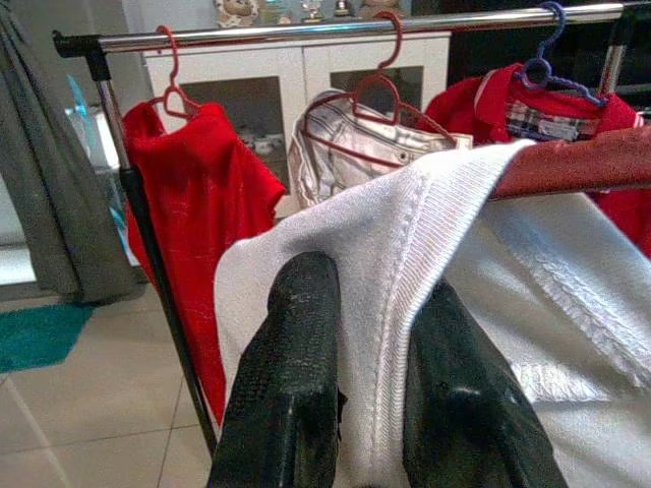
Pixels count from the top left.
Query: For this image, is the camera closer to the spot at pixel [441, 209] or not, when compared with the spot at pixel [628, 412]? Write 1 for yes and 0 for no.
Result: 1
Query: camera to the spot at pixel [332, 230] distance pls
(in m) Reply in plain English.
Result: The spot at pixel [332, 230] appears at a camera distance of 0.091 m.
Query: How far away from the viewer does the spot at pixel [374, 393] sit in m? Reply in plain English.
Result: The camera's distance to the spot at pixel [374, 393] comes out to 0.072 m.
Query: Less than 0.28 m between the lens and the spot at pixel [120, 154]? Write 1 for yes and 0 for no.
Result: 0
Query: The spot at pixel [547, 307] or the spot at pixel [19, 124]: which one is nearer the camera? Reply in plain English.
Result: Comparing how far the spot at pixel [547, 307] and the spot at pixel [19, 124] are from the camera, the nearer is the spot at pixel [547, 307].
